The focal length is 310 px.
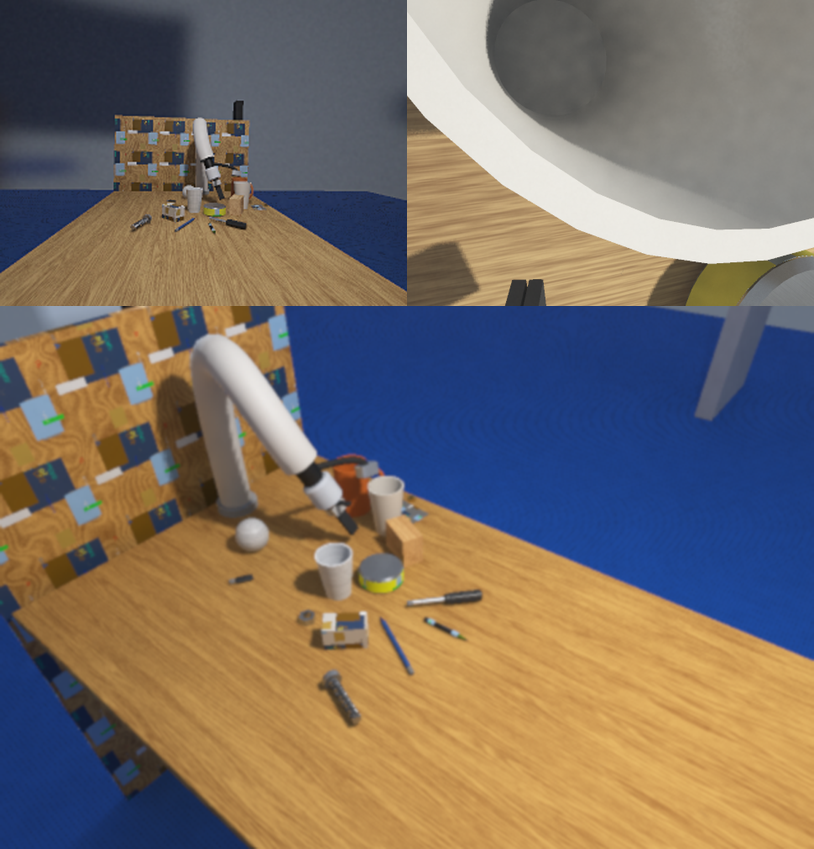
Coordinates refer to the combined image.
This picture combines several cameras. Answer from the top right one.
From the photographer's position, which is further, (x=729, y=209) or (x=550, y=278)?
(x=550, y=278)

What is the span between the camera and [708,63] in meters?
0.078

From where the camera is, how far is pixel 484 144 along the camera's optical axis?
20 mm

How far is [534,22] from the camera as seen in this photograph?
4.67 inches

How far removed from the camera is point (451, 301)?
12.2 cm

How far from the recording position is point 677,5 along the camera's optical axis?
0.088m

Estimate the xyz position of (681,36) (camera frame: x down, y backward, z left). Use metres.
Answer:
(-0.033, -0.089, -0.020)

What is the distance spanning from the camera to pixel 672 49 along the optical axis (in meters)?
0.092

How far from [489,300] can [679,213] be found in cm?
12.6

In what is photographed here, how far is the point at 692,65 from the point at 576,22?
62mm

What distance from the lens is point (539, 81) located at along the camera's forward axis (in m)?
0.122

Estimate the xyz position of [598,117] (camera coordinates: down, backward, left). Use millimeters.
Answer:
(-12, -104, 4)

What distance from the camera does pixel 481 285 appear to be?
4.96 inches

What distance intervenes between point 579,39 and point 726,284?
125 millimetres

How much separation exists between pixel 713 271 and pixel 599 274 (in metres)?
0.055

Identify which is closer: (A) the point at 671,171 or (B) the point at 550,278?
(A) the point at 671,171
